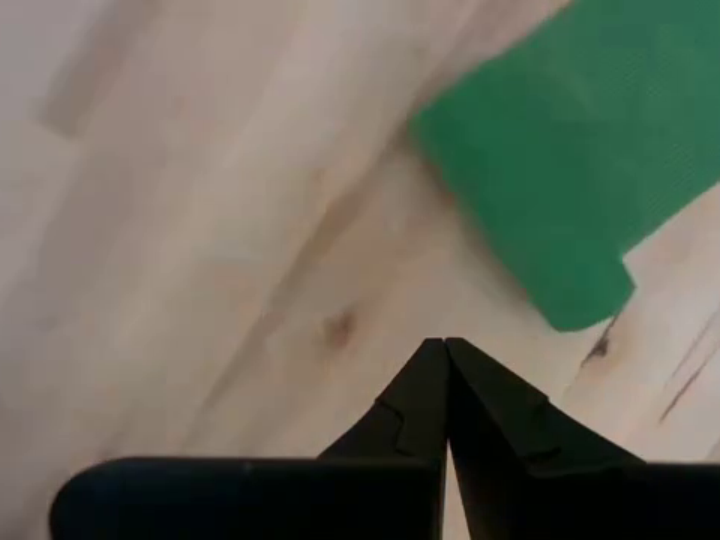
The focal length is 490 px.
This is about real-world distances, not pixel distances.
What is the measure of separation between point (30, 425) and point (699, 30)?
1.011 ft

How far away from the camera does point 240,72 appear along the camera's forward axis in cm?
17.7

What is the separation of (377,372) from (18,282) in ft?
0.451

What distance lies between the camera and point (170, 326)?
0.189 m

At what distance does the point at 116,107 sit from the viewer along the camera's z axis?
175mm

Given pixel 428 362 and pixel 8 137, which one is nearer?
pixel 428 362

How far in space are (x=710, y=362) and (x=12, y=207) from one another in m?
0.296

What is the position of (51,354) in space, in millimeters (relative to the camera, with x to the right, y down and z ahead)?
(-115, 32, 187)

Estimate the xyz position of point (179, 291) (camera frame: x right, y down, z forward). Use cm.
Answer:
(-6.8, 0.8, 18.8)

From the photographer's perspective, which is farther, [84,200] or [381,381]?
[381,381]

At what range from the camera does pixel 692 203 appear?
202 millimetres

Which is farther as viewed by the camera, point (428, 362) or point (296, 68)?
point (296, 68)

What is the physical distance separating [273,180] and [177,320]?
0.212ft

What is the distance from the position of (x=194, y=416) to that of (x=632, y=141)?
0.691 feet

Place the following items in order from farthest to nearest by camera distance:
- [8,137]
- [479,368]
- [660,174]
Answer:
1. [660,174]
2. [8,137]
3. [479,368]

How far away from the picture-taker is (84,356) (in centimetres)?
18.8

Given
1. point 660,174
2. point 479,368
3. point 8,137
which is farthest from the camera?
point 660,174

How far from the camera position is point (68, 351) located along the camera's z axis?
0.187 m

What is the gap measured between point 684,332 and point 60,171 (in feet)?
0.865

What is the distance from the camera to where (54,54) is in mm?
171

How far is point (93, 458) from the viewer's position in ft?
0.638

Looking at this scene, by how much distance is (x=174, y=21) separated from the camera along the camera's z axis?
17.3 cm

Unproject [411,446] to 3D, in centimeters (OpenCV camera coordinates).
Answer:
(0.6, 2.2, 6.0)
